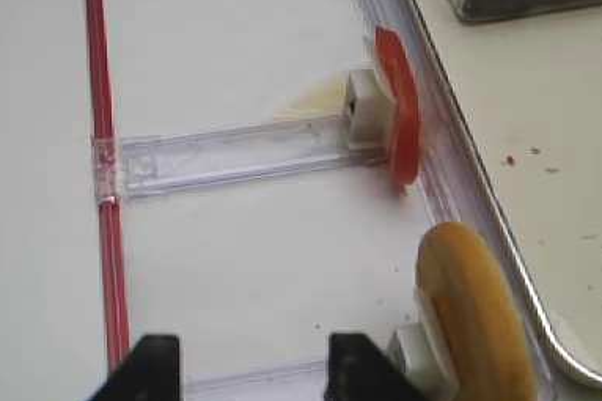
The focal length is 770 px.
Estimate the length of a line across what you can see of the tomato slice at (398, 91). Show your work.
Physical size ≈ 7.9 cm
Endpoints: (392, 32), (408, 183)
Apparent size = sqrt((408 - 392)^2 + (183 - 32)^2) = 152 px
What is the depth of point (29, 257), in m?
0.382
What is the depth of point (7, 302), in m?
0.368
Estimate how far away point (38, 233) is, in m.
0.389
